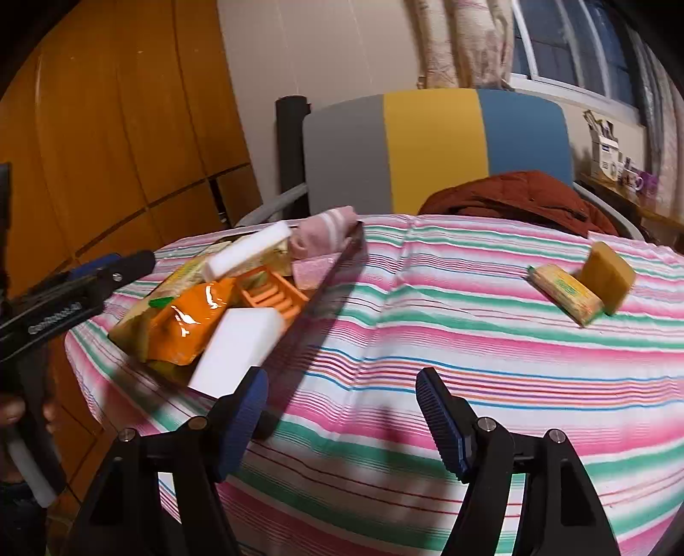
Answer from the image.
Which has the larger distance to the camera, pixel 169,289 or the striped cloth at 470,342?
Pixel 169,289 lies farther out.
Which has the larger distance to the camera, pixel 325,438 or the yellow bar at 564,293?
The yellow bar at 564,293 lies farther out.
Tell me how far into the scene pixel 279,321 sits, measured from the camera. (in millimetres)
203 millimetres from the camera.
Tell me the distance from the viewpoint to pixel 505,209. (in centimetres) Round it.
41 centimetres.
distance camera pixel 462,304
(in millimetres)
About 243 millimetres from the camera.
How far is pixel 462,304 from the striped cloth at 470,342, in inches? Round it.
Best guess: 2 inches.
